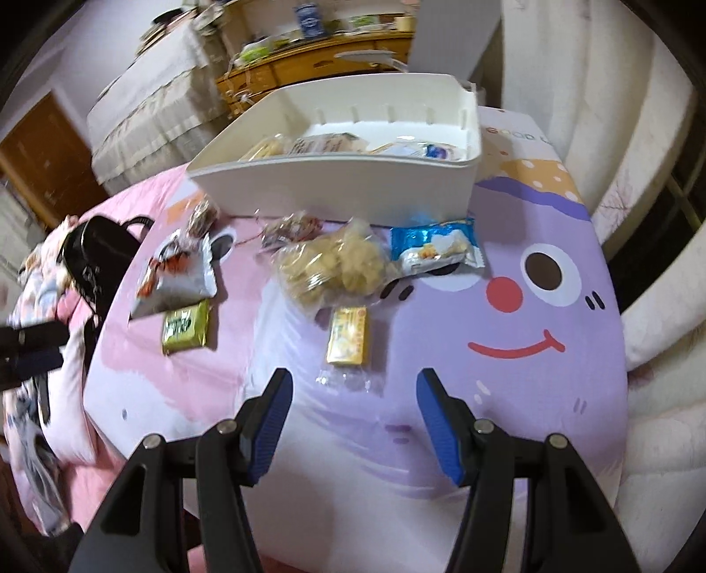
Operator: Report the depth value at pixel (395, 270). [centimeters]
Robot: approx. 20.3 cm
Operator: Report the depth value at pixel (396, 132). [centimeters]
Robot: approx. 33.3 cm
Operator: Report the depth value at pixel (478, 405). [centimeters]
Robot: approx. 16.4 cm
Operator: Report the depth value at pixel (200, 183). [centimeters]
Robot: approx. 25.1 cm
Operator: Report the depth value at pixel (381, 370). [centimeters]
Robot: approx. 19.0 cm
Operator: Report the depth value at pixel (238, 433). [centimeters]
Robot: approx. 7.3 cm
